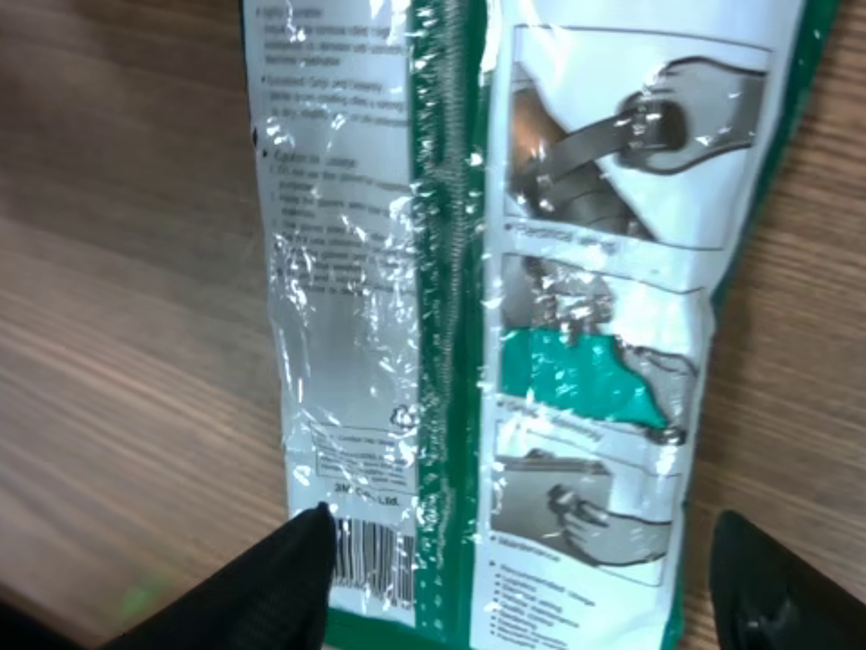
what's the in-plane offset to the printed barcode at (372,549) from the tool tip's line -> Move 5.0 centimeters to the left and 8.0 centimeters down to align with the printed barcode at (372,549).
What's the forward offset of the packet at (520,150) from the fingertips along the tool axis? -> About 5.8 centimeters, forward only.
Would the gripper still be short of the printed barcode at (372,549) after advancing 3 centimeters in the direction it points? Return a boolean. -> True
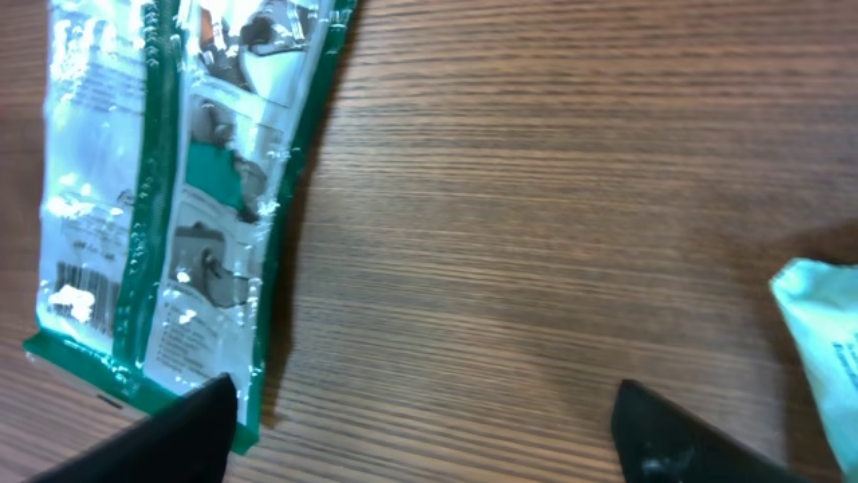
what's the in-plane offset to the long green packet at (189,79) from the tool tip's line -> Move 9.3 centimeters to the left and 5.8 centimeters up to align with the long green packet at (189,79).
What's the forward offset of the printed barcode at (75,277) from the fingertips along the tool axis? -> About 11.4 centimeters, forward only.
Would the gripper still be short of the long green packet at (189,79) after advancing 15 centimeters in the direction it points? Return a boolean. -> False
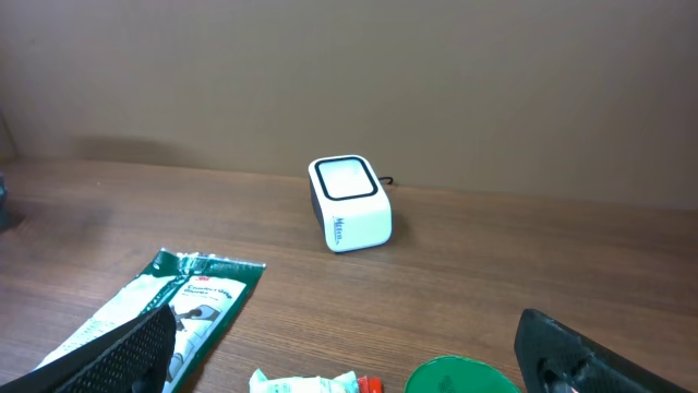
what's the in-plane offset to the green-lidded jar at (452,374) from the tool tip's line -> Move 6.0 centimeters to the right and 10.3 centimeters down to align with the green-lidded jar at (452,374).
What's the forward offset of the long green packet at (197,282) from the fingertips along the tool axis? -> About 23.3 centimeters, forward only.
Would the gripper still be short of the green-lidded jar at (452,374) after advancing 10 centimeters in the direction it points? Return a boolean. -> False
